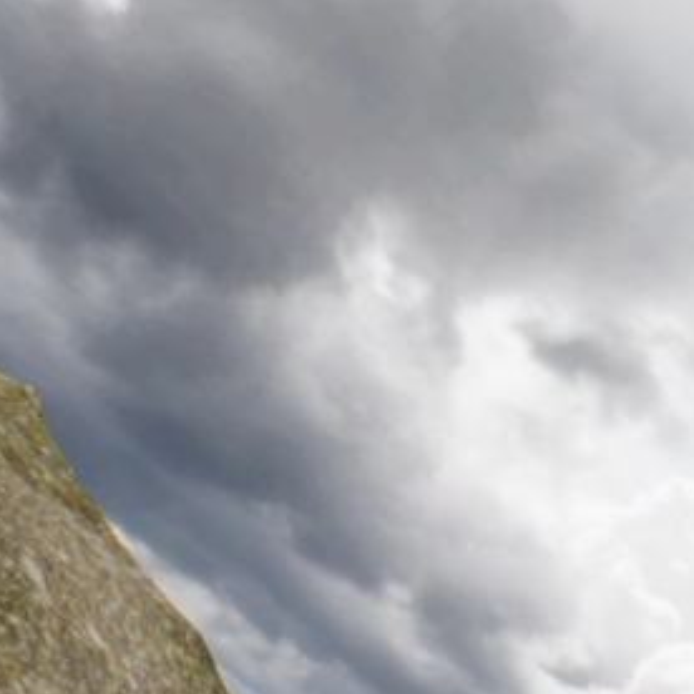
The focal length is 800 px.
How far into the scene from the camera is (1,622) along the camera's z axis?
32.5 m

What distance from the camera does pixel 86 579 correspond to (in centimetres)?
4269

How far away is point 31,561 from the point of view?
121ft

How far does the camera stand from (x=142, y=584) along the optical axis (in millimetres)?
55573

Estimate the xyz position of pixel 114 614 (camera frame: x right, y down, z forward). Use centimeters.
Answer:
(-1051, 1271, 4385)

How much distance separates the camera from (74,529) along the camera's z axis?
5429cm

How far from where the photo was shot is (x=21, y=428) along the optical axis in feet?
217

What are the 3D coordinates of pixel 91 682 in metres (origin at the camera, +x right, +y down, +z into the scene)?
(-9.42, 13.03, 36.14)

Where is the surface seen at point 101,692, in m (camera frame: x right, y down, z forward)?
(-9.12, 13.59, 36.52)

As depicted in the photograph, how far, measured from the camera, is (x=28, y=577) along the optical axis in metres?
36.0

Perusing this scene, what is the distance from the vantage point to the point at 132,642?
144 ft

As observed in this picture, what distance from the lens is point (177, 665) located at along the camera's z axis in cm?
4875
